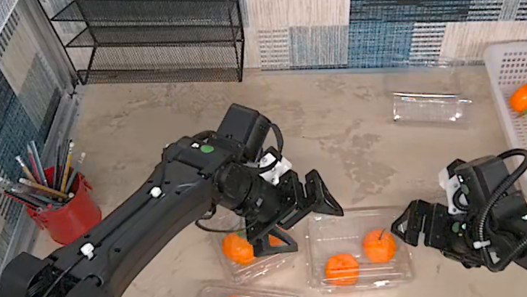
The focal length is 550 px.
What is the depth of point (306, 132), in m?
1.127
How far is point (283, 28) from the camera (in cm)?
118.5
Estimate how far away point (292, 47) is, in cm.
122.2
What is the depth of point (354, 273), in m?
0.899
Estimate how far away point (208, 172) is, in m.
0.599
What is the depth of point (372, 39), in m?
1.214
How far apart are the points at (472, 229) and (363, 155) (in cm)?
37.1
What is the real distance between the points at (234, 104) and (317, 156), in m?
0.414
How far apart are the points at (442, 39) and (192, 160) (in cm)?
77.2
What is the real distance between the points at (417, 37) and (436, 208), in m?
0.525
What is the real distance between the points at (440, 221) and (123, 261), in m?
0.471
